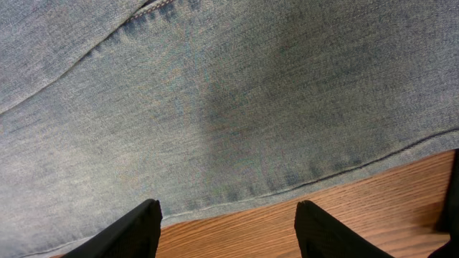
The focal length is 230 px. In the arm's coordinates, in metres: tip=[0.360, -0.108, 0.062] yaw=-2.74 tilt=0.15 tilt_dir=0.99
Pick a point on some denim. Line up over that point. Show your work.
Denim: at (226, 106)
Where the gripper would land: (240, 130)
Offset right in the picture ≈ -0.009 m
Offset up in the picture ≈ 0.017 m
Picture right, in the arm's axes = (cos(yaw), sin(yaw)) = (cos(-2.74), sin(-2.74)) = (-0.920, -0.391)
Picture up, in the arm's axes = (-sin(yaw), cos(yaw)) = (0.391, -0.920)
Move = offset right * picture right + offset up * picture up = -0.009 * (-0.920, -0.391) + 0.017 * (0.391, -0.920) = (0.015, -0.012) m
Target = tip + move = (0.360, -0.108) + (0.015, -0.012) = (0.375, -0.120) m
Distance to move = sqrt(0.015^2 + (-0.012)^2) = 0.019 m
Lined up to begin with (within 0.02 m)? 0.019 < 0.02, so yes
